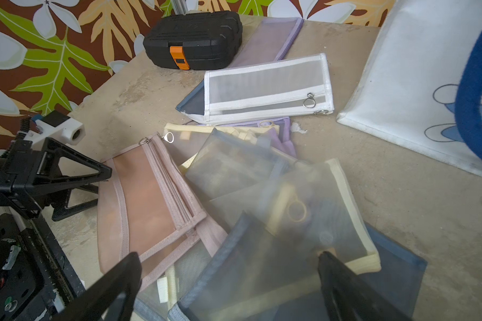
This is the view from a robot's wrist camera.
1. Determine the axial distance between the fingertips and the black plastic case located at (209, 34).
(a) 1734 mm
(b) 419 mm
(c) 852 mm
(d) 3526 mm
(b)
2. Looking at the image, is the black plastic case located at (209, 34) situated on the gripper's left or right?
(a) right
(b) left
(b)
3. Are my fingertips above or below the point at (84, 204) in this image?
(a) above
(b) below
(b)
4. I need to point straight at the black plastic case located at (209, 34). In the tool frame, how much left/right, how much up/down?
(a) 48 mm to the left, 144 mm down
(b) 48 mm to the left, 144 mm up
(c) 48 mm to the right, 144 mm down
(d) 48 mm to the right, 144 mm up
(b)
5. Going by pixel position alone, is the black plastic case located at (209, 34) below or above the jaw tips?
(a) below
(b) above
(b)
